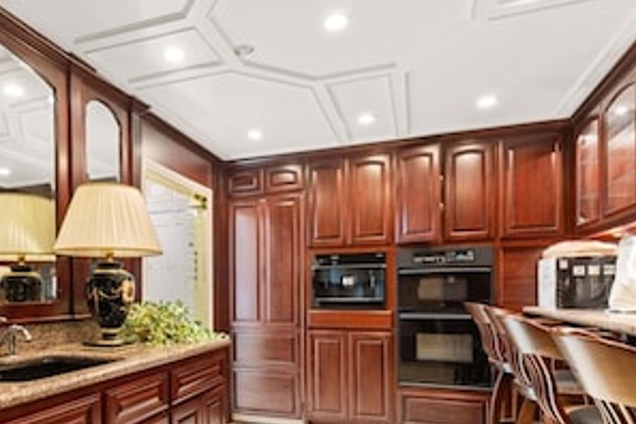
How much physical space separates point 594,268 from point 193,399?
2.42 m

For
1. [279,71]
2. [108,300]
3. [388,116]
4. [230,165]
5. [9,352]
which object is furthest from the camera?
[230,165]

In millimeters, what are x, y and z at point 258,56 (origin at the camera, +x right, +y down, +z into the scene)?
(-346, -773, 2552)

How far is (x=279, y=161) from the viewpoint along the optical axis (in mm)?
4116

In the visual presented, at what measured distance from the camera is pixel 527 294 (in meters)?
3.62

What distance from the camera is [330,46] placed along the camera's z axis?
2.50 meters

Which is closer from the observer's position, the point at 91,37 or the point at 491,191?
the point at 91,37

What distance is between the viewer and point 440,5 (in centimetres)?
223

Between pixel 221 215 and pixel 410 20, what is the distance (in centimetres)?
232

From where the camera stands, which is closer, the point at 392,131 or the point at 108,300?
the point at 108,300

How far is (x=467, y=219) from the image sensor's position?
3767mm

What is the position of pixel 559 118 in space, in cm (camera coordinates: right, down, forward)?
(161, -59, 370)

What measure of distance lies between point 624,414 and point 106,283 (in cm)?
197

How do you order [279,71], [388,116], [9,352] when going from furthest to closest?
[388,116] → [279,71] → [9,352]

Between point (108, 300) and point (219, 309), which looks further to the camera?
point (219, 309)

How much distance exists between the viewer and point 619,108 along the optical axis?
116 inches

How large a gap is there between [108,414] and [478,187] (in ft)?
10.2

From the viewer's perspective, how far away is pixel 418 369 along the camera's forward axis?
3.57 meters

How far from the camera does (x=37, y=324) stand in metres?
1.97

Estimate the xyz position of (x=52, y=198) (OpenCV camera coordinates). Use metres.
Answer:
(-1.30, -0.06, 2.14)

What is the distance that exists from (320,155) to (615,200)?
6.64 feet

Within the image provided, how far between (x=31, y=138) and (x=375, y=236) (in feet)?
8.44

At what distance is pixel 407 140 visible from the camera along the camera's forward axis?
393 cm
